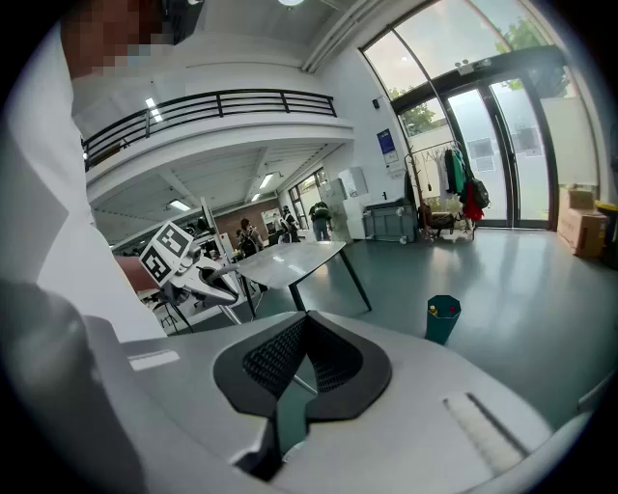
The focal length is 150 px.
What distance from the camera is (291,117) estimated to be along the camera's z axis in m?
2.061

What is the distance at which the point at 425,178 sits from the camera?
2.019 m

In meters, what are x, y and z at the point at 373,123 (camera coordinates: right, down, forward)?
(1.286, -2.388, 2.308)

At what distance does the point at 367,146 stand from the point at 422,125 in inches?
46.14

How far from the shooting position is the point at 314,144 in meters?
3.157

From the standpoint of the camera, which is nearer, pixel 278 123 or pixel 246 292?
pixel 246 292

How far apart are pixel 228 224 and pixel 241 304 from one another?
372.6 cm

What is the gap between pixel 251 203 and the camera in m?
5.202

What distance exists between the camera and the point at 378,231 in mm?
2839

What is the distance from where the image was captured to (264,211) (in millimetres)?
5402

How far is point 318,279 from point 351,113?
3.521 m

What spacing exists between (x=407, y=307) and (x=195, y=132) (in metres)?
3.241

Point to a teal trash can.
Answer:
(443, 319)

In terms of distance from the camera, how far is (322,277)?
2245mm

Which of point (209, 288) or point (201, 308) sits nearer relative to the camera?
point (209, 288)

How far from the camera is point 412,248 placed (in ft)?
6.871

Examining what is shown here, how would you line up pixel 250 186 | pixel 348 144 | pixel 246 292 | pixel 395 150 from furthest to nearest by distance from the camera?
pixel 250 186 > pixel 348 144 > pixel 395 150 > pixel 246 292

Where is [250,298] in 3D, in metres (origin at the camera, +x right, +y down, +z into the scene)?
(-0.707, 0.675, 1.639)
